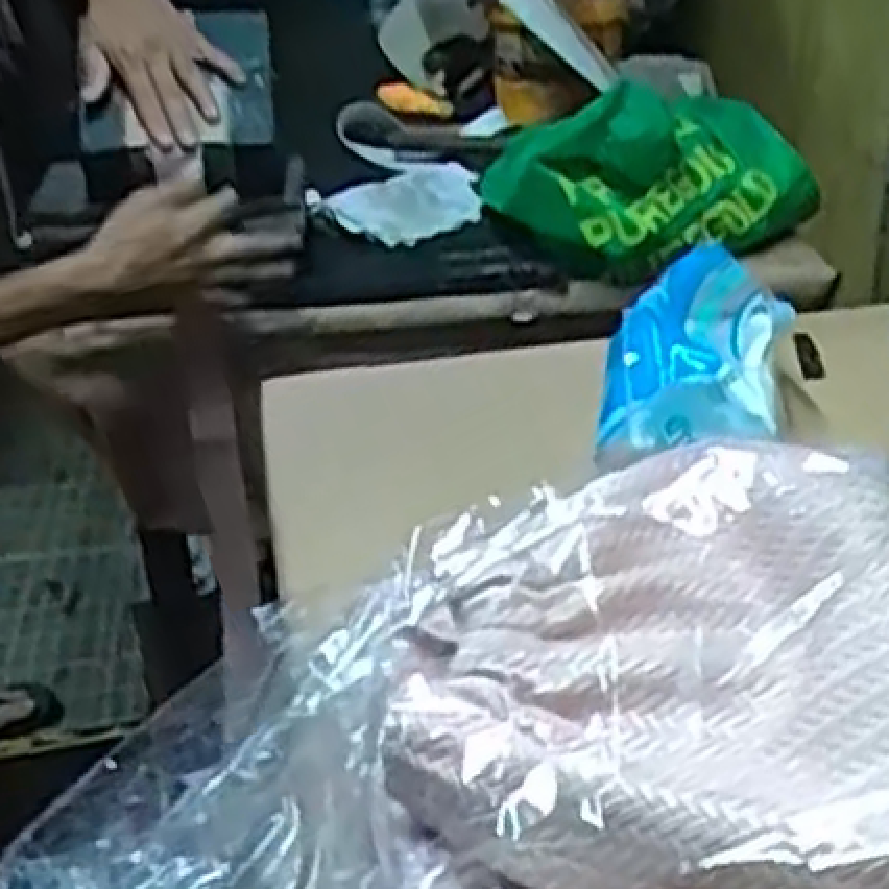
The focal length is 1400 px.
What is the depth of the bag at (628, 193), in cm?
137.4
